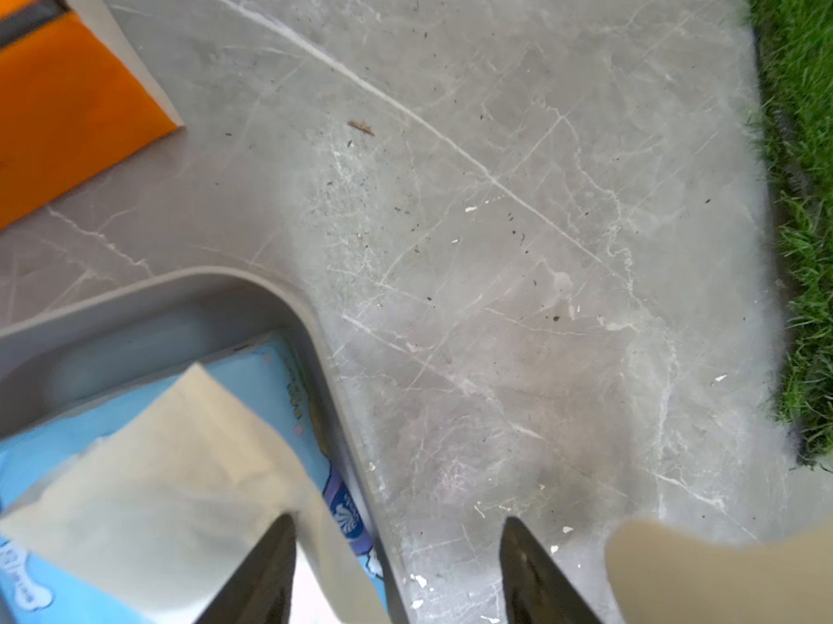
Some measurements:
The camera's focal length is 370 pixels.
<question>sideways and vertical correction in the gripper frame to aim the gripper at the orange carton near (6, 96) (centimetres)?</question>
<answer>Left by 9.6 centimetres, up by 9.4 centimetres.</answer>
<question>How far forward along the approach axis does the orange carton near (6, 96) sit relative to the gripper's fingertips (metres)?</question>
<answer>Around 0.045 metres.</answer>
